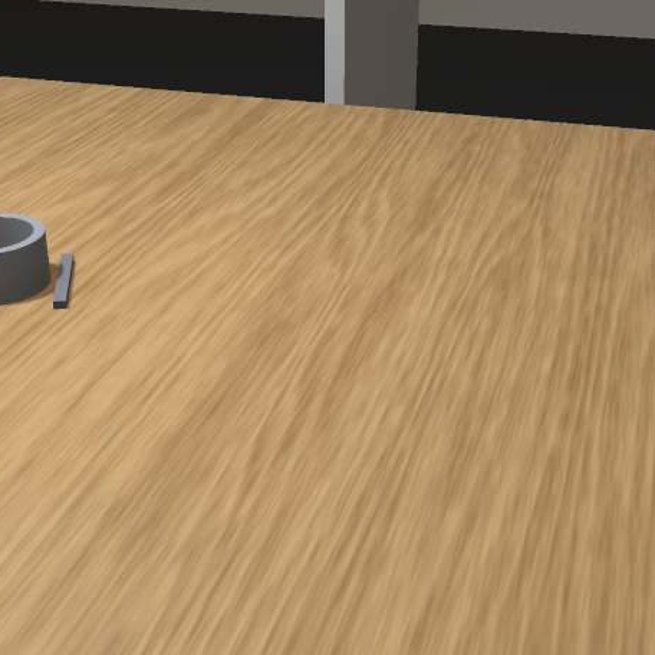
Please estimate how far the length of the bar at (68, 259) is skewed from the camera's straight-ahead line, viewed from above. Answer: roughly 8°
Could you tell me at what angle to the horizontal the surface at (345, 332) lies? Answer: roughly 0°
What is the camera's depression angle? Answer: roughly 27°
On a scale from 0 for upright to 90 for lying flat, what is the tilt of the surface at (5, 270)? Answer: roughly 0°
